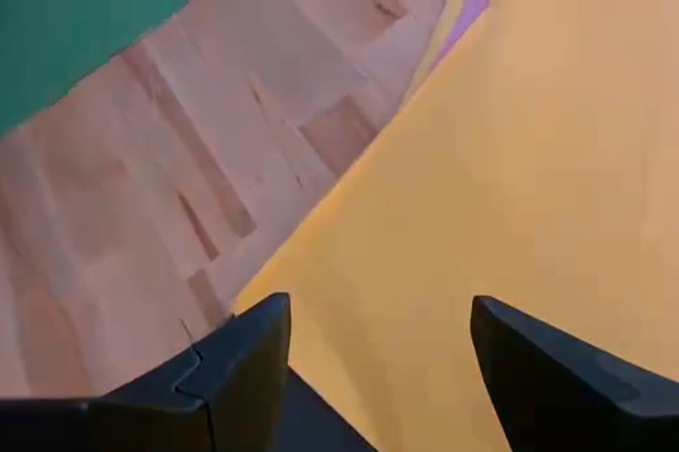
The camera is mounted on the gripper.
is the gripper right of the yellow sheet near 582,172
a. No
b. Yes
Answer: a.
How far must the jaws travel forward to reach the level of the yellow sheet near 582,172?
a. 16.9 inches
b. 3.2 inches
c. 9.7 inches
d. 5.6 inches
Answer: b.
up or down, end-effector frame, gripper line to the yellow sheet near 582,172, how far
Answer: 0.8 inches up
